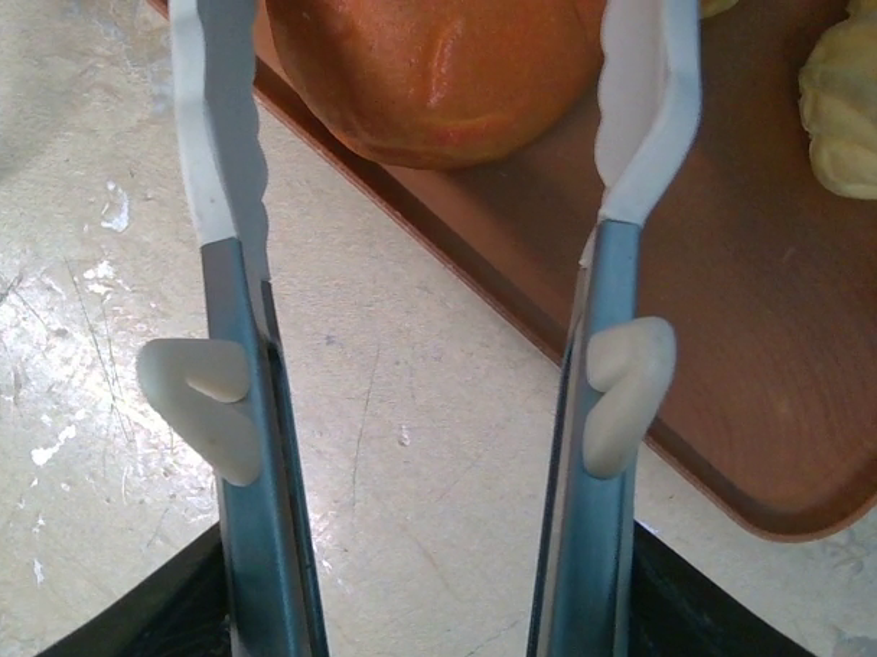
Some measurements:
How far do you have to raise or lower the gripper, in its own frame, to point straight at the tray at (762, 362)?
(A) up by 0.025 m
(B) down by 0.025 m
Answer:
B
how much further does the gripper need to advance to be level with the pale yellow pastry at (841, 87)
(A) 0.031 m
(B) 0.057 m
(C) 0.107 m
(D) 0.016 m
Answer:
C
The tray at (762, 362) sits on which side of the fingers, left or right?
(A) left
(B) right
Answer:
B
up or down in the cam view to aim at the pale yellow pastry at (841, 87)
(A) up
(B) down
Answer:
A
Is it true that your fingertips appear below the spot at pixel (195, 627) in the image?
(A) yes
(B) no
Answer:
B
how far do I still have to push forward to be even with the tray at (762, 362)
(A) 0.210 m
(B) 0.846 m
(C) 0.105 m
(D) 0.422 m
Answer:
C
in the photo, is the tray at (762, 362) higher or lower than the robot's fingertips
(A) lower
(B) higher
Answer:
B
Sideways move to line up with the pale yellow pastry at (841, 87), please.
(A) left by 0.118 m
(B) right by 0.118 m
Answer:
B
